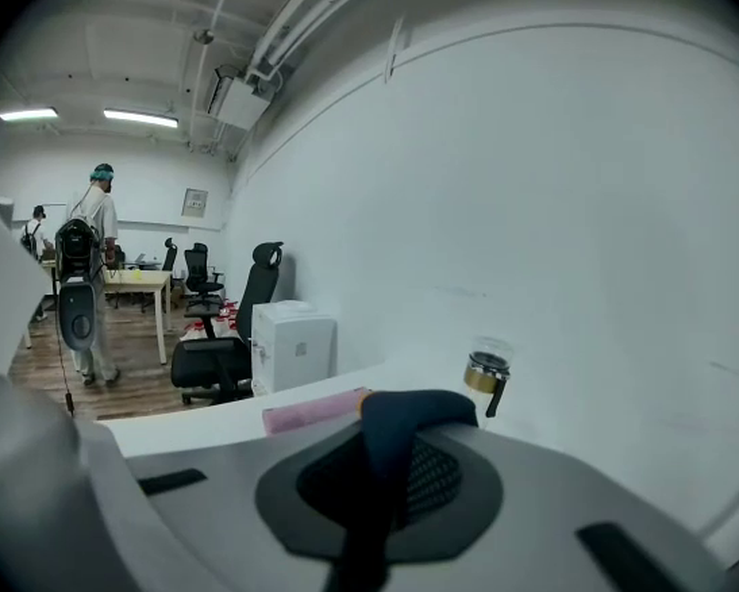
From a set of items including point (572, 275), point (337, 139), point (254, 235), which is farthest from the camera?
point (254, 235)

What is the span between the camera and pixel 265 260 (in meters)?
1.133

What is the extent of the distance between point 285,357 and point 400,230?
0.648 m

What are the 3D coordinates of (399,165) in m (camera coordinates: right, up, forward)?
(0.104, 0.492, 0.698)

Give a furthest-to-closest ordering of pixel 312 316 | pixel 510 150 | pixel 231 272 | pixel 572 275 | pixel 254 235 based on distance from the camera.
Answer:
pixel 231 272 → pixel 254 235 → pixel 312 316 → pixel 510 150 → pixel 572 275

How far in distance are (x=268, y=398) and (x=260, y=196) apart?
2.200 meters

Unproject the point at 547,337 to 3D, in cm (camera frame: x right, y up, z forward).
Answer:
(41.5, -9.1, 37.1)

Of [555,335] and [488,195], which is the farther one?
[488,195]

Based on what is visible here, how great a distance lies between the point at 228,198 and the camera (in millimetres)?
3729

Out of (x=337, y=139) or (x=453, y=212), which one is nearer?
(x=453, y=212)

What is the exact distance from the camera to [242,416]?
1.111 ft

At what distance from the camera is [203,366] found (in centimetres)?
89.6

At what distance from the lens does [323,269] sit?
1011mm

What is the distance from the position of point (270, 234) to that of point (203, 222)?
3408 mm

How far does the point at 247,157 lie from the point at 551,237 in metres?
4.049

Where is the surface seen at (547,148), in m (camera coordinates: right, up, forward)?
(0.448, 0.396, 0.354)

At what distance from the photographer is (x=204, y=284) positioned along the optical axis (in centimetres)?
305.1

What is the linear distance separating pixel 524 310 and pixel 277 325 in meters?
0.781

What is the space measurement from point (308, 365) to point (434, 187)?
0.844 metres

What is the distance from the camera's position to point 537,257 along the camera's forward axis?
0.396 meters

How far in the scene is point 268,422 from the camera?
0.304 metres

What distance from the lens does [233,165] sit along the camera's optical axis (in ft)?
11.843

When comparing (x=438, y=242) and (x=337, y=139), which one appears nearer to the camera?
(x=438, y=242)
